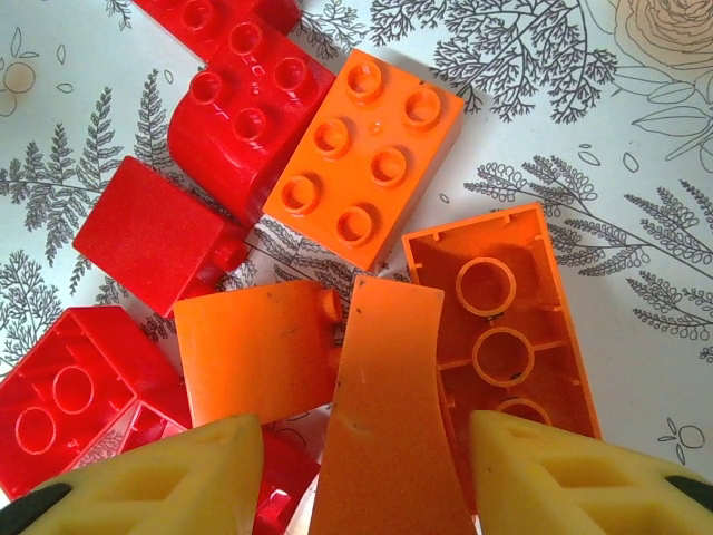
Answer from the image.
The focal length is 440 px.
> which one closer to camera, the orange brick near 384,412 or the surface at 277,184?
That's the orange brick near 384,412.
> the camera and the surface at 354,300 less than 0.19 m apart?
yep
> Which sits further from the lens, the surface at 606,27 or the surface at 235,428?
The surface at 606,27 sits farther back.
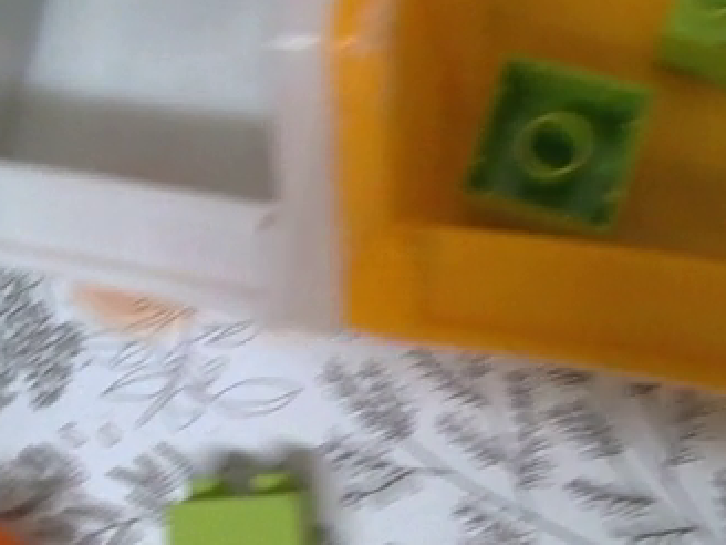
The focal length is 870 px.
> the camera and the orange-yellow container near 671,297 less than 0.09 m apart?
nope
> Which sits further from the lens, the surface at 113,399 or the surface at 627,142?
The surface at 113,399 sits farther back.
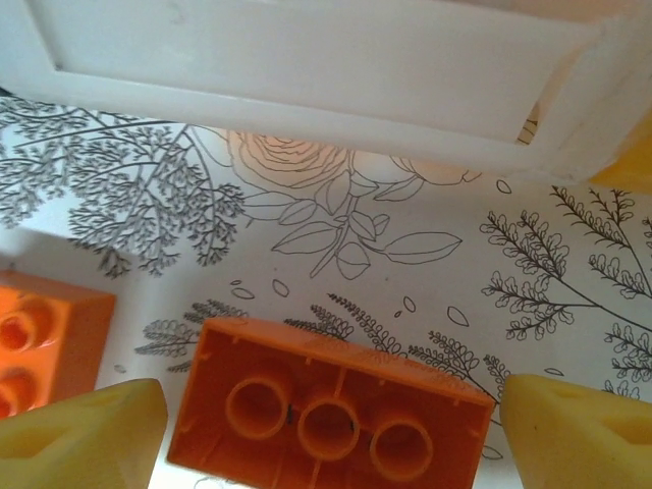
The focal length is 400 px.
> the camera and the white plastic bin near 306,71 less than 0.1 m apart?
yep
